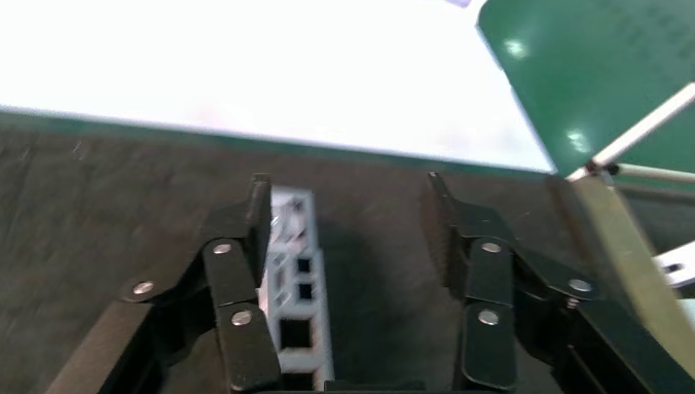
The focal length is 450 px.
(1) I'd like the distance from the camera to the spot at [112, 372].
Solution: About 80 mm from the camera.
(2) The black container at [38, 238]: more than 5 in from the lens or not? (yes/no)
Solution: Yes.
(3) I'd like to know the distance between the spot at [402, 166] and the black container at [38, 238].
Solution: Estimated: 200 mm.
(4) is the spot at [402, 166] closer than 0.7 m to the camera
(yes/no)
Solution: Yes.
